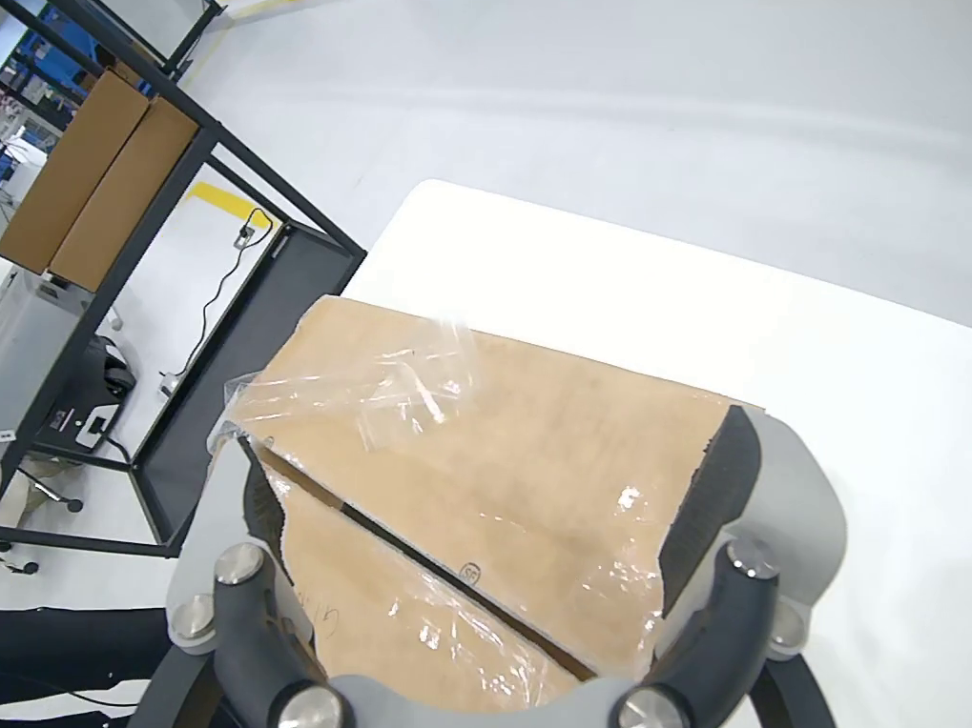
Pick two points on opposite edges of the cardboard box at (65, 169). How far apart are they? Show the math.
Actual span ≈ 6.9 cm
Edge pixels: (49, 159), (95, 188)
Span in the image = √((95 - 49)² + (188 - 159)²) = 54 px
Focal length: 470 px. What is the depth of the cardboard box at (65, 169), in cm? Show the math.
Depth = focal length · actual span / span in the image = 470 · 6.9 / 54 = 60.1 cm
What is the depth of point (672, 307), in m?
0.395
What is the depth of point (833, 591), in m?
0.280
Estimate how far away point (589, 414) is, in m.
0.221
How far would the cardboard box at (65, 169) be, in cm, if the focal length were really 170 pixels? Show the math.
Depth = focal length · actual span / span in the image = 170 · 6.9 / 54 = 21.7 cm
